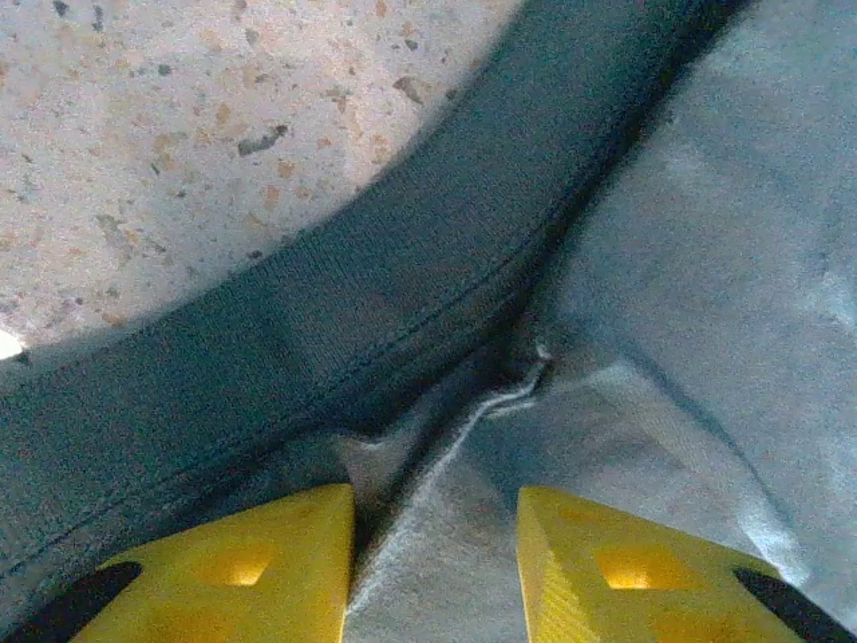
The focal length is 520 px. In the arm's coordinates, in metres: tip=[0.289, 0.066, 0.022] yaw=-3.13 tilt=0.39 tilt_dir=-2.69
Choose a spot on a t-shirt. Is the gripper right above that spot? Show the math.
T-shirt: at (442, 536)
Spot straight below the gripper: (434, 510)
Gap right in the picture: about 0.001 m
Gap up in the picture: about -0.006 m
Picture right, in the arm's axes = (cos(yaw), sin(yaw)) = (cos(-3.13), sin(-3.13)) = (-1.000, -0.012)
Picture up, in the arm's axes = (-sin(yaw), cos(yaw)) = (0.012, -1.000)
Move = gap right * picture right + gap up * picture up = 0.001 * (-1.000, -0.012) + (-0.006) * (0.012, -1.000) = (-0.001, 0.006) m
Target = tip + move = (0.289, 0.066) + (-0.001, 0.006) = (0.288, 0.072) m
Length of the move = sqrt((-0.001)^2 + 0.006^2) = 0.006 m
Lined up (within 0.02 m)? 0.006 < 0.02, so yes
